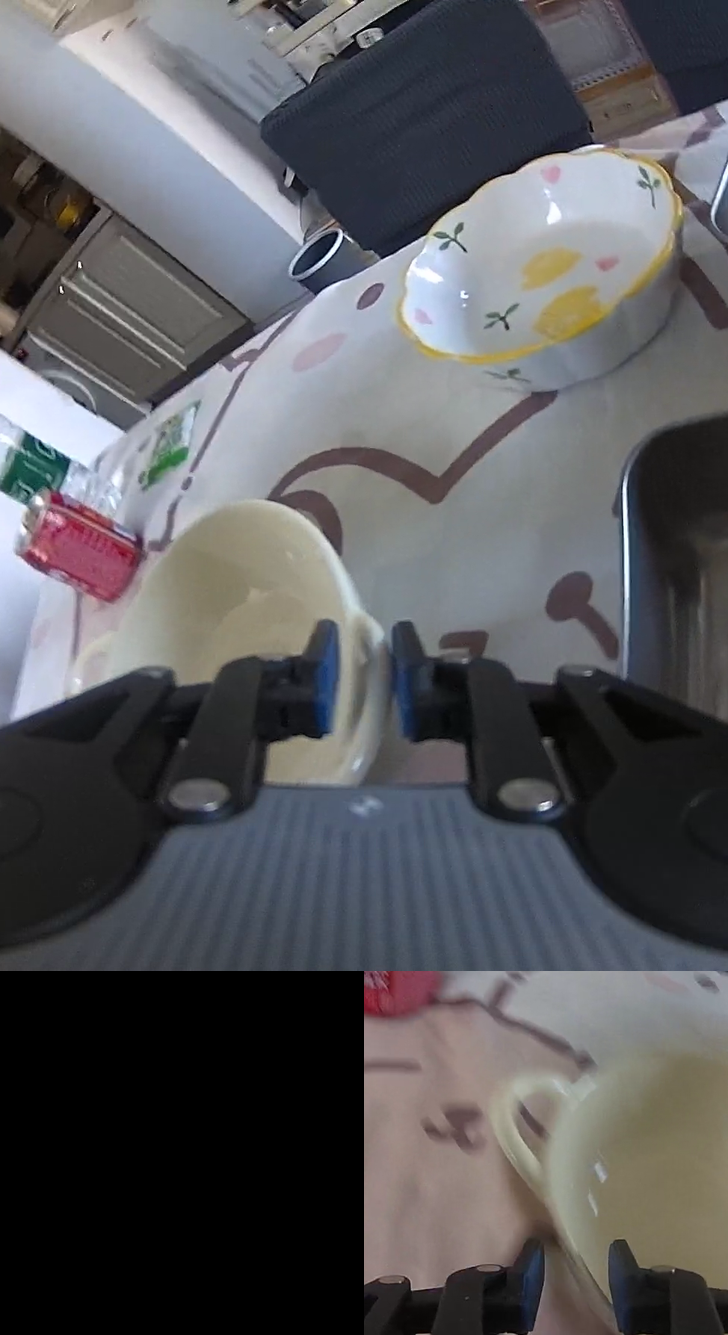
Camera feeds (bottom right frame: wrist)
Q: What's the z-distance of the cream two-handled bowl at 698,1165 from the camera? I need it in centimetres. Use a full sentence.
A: Relative to the camera, the cream two-handled bowl at 698,1165 sits at a depth of 22.7 cm.
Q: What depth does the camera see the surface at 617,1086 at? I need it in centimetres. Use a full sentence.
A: The surface at 617,1086 appears at a camera distance of 21.1 cm.
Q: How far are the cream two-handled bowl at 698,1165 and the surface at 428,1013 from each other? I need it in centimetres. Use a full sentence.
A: The distance of the cream two-handled bowl at 698,1165 from the surface at 428,1013 is about 19.8 cm.
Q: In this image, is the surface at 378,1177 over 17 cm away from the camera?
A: yes
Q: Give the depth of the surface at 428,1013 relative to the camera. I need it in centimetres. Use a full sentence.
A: The estimated depth of the surface at 428,1013 from the camera is 28.2 cm.
